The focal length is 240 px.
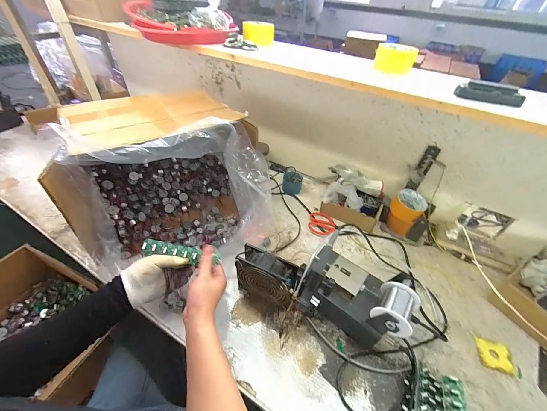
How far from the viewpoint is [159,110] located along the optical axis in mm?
568

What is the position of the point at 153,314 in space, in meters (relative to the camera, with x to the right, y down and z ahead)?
(-0.238, 0.217, 0.471)

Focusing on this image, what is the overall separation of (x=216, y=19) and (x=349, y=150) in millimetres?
519

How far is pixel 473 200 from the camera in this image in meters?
0.610

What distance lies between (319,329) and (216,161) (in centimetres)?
55.7

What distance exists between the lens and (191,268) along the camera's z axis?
0.464 m

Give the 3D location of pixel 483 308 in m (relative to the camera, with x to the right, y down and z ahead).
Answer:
(0.465, 0.228, 0.524)

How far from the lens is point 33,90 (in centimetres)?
125.9

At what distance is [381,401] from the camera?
40.2cm

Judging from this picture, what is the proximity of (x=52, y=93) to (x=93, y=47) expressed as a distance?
41.0cm

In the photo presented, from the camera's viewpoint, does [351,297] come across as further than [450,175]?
No

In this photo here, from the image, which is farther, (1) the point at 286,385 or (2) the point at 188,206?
(2) the point at 188,206

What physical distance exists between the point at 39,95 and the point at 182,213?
1.325 meters

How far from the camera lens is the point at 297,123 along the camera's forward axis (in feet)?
2.564

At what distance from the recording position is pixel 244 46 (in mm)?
629

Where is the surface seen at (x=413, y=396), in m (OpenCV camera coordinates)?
(0.230, 0.313, 0.388)

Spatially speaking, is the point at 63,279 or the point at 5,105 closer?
the point at 63,279

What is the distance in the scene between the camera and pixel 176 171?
2.312ft

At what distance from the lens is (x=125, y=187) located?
2.056 ft

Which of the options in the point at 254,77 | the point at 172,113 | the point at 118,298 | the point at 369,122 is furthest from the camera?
the point at 254,77

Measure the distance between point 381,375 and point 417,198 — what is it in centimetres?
44.3

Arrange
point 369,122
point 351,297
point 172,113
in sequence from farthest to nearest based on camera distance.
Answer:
point 369,122 → point 172,113 → point 351,297

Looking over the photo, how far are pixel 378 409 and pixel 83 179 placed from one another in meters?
0.678
